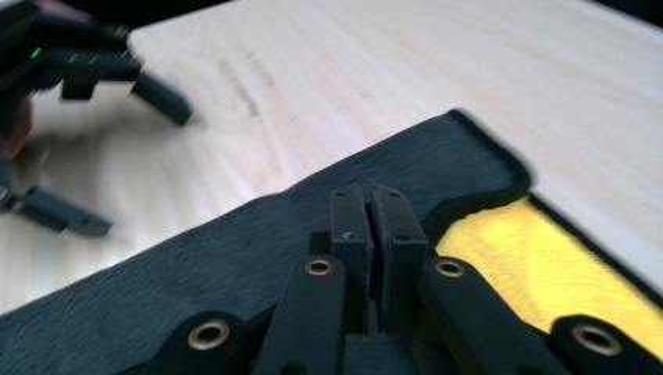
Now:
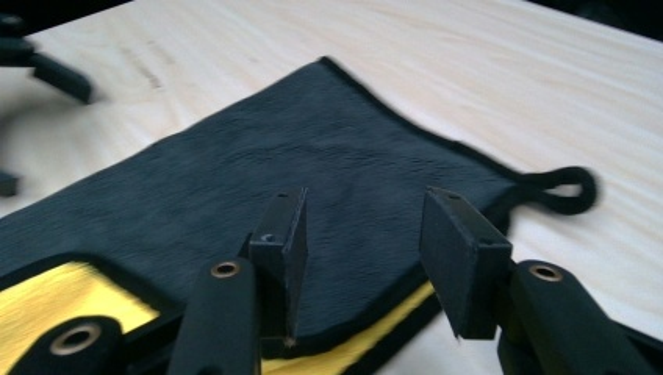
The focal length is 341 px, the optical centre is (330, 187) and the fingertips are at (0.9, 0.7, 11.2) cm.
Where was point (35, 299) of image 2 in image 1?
out of view
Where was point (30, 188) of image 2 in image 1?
[118, 228]
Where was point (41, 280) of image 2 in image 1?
out of view
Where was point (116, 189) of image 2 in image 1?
[211, 257]
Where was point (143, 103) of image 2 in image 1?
[240, 135]
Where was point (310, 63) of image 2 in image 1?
[439, 114]
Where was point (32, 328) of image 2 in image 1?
out of view
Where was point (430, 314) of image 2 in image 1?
out of view
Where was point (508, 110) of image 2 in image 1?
out of view
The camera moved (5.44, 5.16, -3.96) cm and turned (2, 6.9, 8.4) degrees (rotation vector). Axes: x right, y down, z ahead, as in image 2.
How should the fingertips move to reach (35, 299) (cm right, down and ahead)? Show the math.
Same point in image 1: out of view, so can't triangulate
Estimated depth ≈ 14.9 cm
Right of the camera ≈ -13.1 cm
Down from the camera ≈ 5.0 cm
Offset = (right, down, depth) − fingertips = (-13.1, 5.0, 14.9) − (0.9, 0.7, 11.2) = (-14.0, 4.3, 3.7) cm
Between the fingers? no
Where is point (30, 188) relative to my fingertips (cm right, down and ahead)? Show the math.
Same point in image 1: (118, 228)
Lens distortion: small
Without the rotation = (118, 228) rotated by (-2, -6.9, -8.4) degrees = (65, 281)
Disparity in y = 281 − 188 = 93 px
Pixels from centre = 281 − 187 = 94 px
Depth = (focal length × move down − pixels from centre × move ahead) / disparity = (341 × 5.16 − 94 × (-3.96)) / 93 = (1759.56 − (-372.24)) / 93 = 2131.8 / 93 = 22.9 cm
Right of the camera ≈ -20.4 cm
Down from the camera ≈ 0.1 cm
Offset = (right, down, depth) − fingertips = (-20.4, 0.1, 22.9) − (0.9, 0.7, 11.2) = (-21.3, -0.6, 11.7) cm
Between the fingers? no
